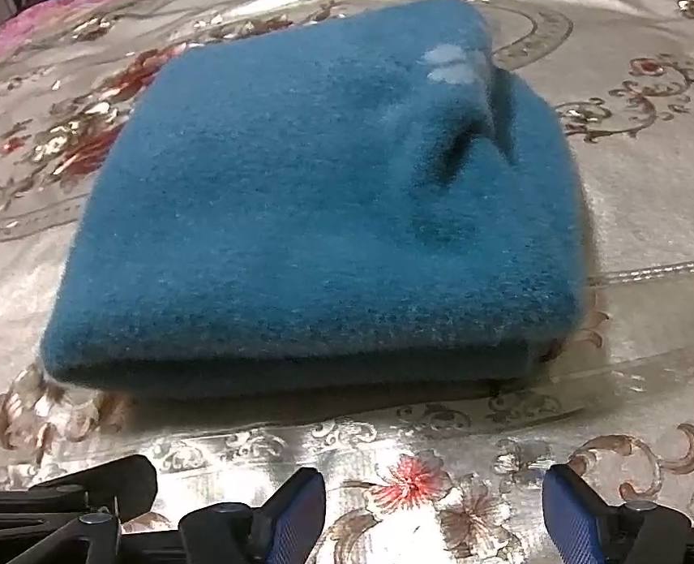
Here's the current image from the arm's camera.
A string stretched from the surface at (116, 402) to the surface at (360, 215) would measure 15 cm.
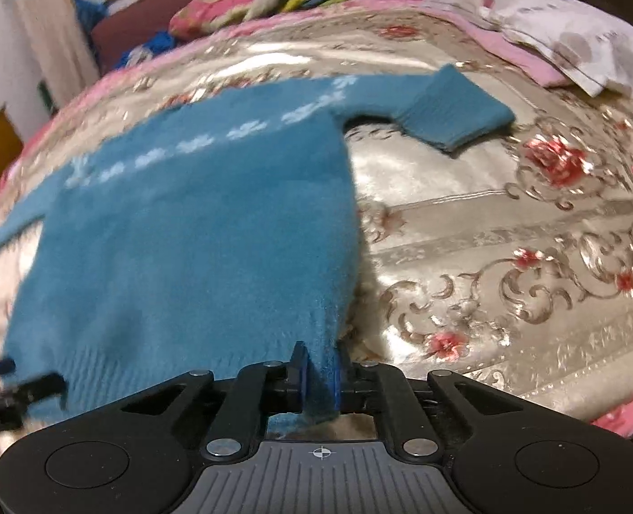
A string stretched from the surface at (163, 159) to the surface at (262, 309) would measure 28 cm.
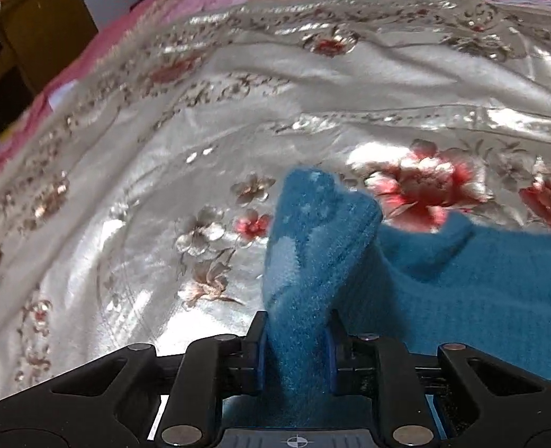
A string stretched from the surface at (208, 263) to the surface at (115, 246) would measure 11 cm.
